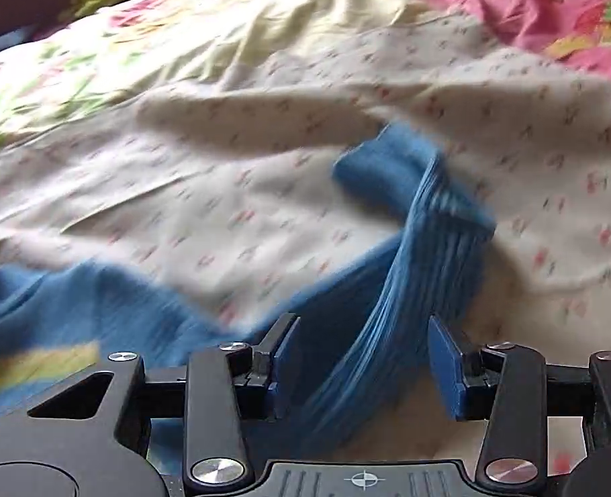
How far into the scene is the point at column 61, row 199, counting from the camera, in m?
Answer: 0.422
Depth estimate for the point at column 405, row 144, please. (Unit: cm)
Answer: 32.0
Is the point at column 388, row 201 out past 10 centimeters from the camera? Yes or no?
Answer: yes
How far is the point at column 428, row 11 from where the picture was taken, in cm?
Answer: 52.5
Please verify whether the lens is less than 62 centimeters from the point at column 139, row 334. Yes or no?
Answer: yes
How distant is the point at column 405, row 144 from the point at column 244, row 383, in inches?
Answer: 10.1
